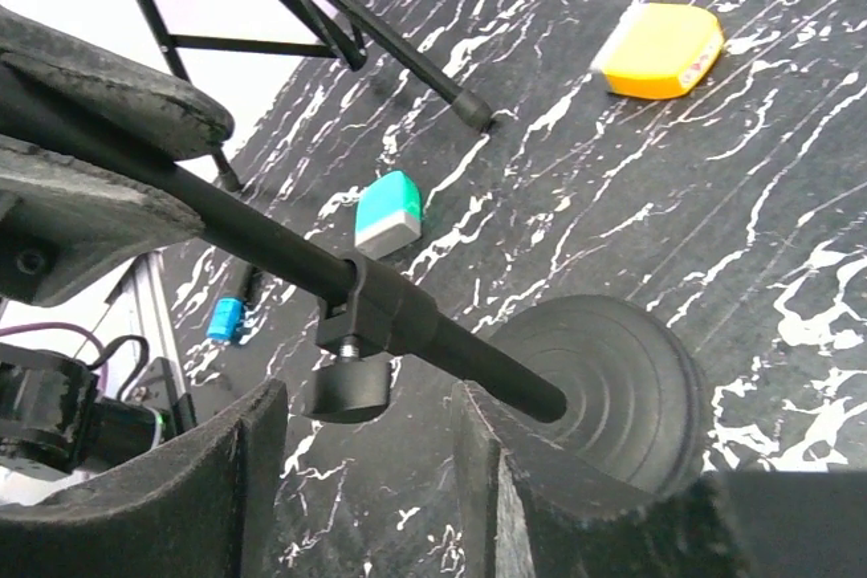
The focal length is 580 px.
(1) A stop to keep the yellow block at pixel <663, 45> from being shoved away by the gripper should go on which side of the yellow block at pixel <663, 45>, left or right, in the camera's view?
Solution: right
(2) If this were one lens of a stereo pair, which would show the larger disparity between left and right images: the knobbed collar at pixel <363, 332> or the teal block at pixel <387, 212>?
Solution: the knobbed collar
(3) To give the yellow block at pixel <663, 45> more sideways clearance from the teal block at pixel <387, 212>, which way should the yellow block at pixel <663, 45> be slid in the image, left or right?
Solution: right
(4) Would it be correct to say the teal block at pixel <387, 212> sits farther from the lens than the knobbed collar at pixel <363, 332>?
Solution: yes
